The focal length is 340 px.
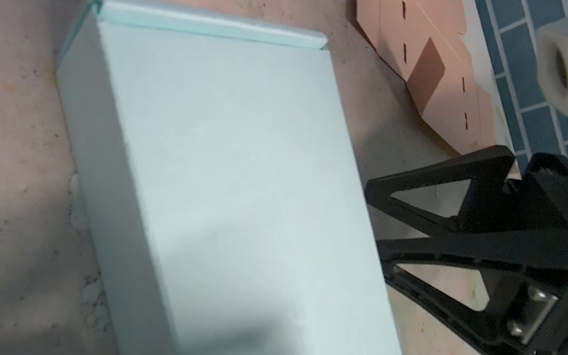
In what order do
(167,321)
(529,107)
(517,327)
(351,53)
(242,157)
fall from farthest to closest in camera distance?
(529,107) → (351,53) → (517,327) → (242,157) → (167,321)

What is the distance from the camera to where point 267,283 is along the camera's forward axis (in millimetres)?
107

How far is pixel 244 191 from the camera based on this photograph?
108 mm

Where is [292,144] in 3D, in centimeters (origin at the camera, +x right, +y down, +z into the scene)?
(0.2, -1.1, 13.0)

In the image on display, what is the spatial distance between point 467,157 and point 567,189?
4.8 cm

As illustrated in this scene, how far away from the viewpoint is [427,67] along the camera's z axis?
0.288 meters

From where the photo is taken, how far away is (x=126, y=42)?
8.9 cm

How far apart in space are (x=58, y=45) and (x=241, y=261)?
0.093 metres

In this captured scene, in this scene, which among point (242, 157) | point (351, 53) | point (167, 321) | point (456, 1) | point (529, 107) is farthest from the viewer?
point (529, 107)

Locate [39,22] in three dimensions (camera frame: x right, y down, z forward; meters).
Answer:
(-0.083, -0.049, 0.107)

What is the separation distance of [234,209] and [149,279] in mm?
31

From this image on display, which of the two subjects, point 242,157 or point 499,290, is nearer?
point 242,157

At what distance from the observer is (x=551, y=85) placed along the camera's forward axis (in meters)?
0.167

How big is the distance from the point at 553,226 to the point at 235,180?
0.484 feet

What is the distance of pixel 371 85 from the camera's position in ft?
0.904

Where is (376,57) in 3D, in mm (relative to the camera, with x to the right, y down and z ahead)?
(71, -89, 291)

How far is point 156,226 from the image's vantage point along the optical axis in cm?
8.4

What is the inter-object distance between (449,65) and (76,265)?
0.432 metres

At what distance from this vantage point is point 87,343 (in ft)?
0.328

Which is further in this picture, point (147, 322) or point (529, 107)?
point (529, 107)

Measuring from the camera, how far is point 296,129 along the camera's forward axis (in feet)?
0.440

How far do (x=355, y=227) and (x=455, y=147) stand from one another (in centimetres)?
28.4
